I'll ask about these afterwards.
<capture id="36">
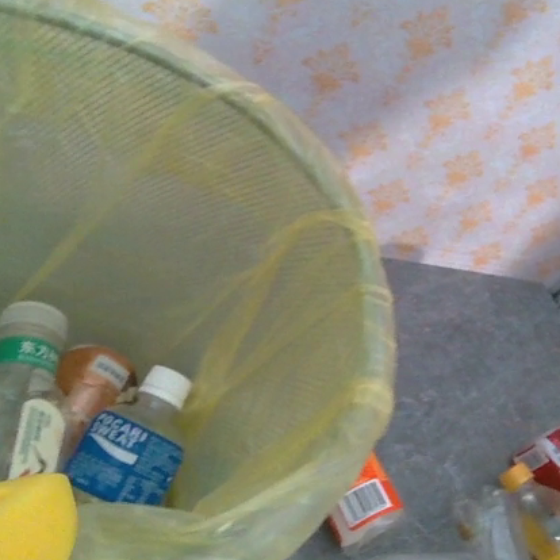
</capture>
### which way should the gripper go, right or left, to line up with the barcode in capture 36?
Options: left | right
right

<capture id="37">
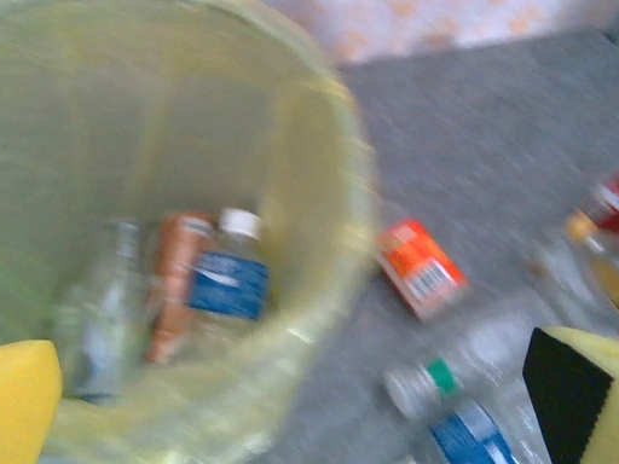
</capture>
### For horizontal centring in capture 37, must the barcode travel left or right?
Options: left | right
left

